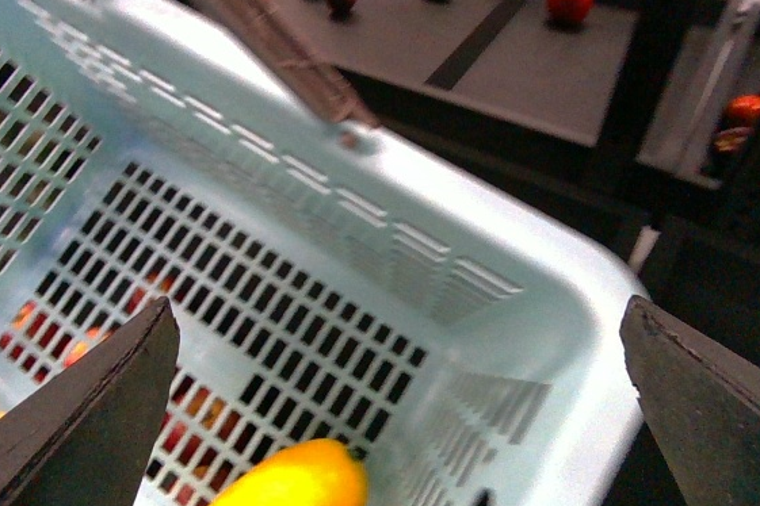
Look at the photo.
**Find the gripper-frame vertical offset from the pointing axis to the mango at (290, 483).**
222 millimeters down

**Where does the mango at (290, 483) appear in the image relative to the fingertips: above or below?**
Below

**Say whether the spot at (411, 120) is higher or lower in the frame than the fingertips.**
Higher

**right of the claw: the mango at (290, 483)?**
Nope

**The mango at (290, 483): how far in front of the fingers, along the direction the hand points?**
101 millimeters

